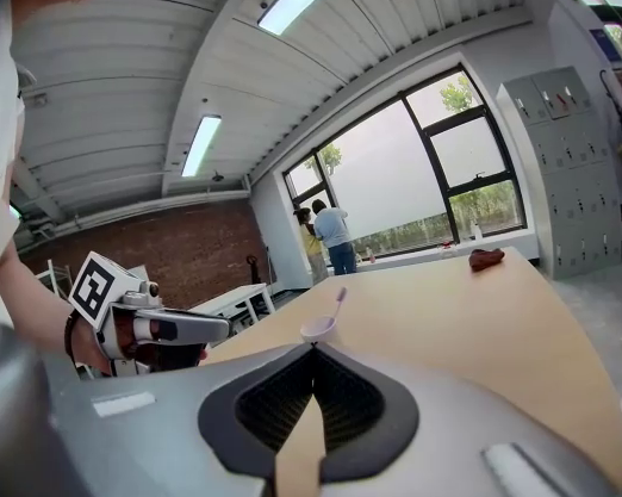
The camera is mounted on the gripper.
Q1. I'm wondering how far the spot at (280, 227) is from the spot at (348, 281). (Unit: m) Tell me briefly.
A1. Around 3.05 m, point to point.

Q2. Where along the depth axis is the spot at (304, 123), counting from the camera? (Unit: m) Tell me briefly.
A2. Around 2.54 m.

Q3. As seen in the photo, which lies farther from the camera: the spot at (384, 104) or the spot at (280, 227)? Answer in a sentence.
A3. I'd go with the spot at (280, 227).

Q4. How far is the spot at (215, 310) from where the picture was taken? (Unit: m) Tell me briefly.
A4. 1.42 m or so.

